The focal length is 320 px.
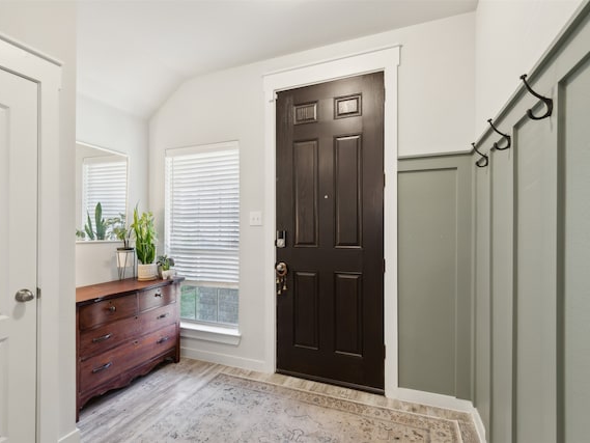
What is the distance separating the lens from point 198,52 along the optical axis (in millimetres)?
2687

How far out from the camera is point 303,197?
2645mm

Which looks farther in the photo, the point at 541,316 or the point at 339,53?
the point at 339,53

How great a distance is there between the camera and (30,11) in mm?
1637

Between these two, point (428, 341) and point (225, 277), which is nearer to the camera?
point (428, 341)

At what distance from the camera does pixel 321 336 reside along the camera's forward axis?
102 inches

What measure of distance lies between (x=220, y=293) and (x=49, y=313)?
5.02ft

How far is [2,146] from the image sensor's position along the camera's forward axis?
153 centimetres

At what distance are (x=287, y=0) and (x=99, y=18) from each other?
4.44ft

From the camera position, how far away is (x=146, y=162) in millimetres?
3308

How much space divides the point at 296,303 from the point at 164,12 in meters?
2.39

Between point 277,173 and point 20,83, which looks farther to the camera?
point 277,173

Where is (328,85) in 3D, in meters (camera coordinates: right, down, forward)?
(0.27, -1.10, 2.58)

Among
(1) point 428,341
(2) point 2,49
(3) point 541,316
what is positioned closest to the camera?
(3) point 541,316

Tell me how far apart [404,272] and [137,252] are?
2.35 meters

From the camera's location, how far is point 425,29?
2304 mm

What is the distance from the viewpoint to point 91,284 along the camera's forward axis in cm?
268

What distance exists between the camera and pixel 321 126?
8.50 feet

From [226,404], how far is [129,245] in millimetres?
1735

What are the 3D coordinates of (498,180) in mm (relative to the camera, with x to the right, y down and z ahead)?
(1007, -206, 1585)

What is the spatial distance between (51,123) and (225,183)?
1479 mm

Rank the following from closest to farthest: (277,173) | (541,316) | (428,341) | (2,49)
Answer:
1. (541,316)
2. (2,49)
3. (428,341)
4. (277,173)

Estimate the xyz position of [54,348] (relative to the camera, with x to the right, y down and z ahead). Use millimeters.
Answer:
(-1325, 696, 1731)
